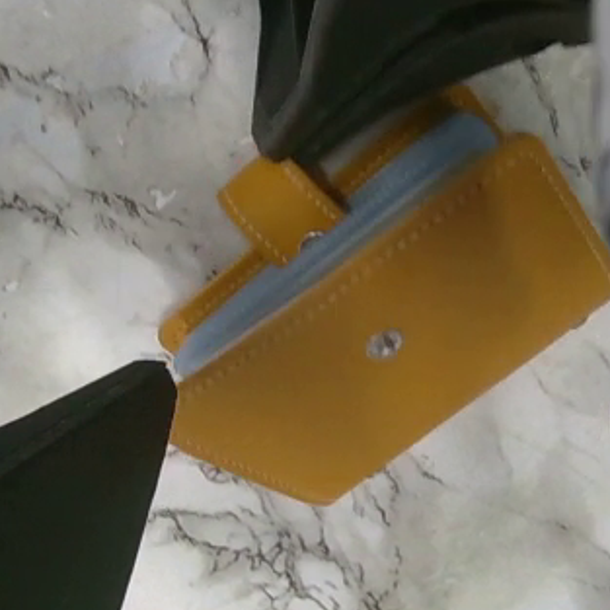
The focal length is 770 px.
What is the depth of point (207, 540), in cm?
23.9
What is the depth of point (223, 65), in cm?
17.7
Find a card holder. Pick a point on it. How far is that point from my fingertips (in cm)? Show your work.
Where the fingertips would meet: at (385, 394), depth ≈ 14.9 cm
Card holder: at (458, 254), depth ≈ 16.2 cm
Forward = object depth − fingertip depth = 16.2 − 14.9 = 1.3 cm
Right of the fingertips ≈ 1.5 cm
Down from the fingertips ≈ -2.8 cm
Distance = √(forward² + right² + down²) = √(1.3² + 1.5² + (-2.8)²) = 3.4 cm
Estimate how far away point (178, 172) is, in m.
0.186
